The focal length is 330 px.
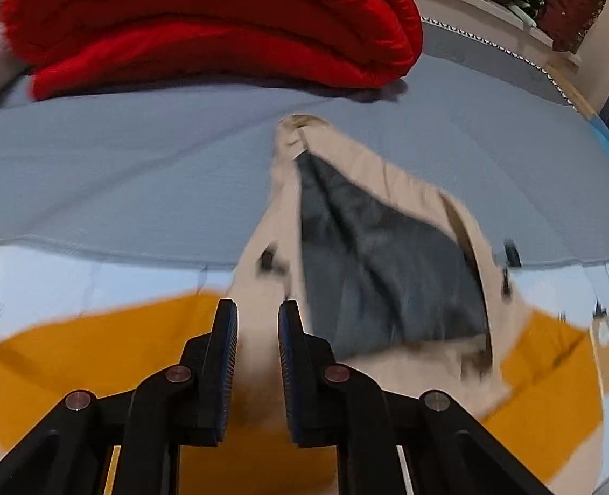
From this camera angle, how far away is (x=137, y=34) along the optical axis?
0.298m

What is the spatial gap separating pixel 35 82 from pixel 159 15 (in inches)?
8.10

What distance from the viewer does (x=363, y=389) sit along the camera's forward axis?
0.253 ft

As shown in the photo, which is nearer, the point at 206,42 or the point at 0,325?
the point at 0,325

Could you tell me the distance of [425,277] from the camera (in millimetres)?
227

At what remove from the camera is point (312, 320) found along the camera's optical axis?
8.32 inches

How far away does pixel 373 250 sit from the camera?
246 millimetres

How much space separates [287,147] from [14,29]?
0.391 meters

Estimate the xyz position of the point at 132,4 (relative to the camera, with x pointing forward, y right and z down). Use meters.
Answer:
(0.261, -0.187, -0.276)

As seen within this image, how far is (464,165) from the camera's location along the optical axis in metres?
0.405

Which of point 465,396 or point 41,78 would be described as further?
point 41,78

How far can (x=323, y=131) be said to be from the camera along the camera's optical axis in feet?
1.167

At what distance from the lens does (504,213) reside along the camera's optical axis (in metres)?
0.373

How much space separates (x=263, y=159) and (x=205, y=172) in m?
0.063

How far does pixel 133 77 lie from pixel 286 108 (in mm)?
211

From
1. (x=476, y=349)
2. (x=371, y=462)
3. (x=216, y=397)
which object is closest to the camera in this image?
(x=371, y=462)

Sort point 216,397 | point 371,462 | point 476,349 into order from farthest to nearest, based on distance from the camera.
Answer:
point 476,349
point 216,397
point 371,462

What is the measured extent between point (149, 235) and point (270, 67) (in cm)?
27.2

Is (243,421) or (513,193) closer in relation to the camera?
(243,421)

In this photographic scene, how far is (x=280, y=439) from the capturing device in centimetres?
17.8

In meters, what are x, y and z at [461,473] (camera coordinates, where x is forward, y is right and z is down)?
(0.050, 0.033, 0.046)

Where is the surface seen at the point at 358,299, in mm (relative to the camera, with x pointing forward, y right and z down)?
(221, 37, 35)

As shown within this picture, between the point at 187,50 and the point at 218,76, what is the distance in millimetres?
72
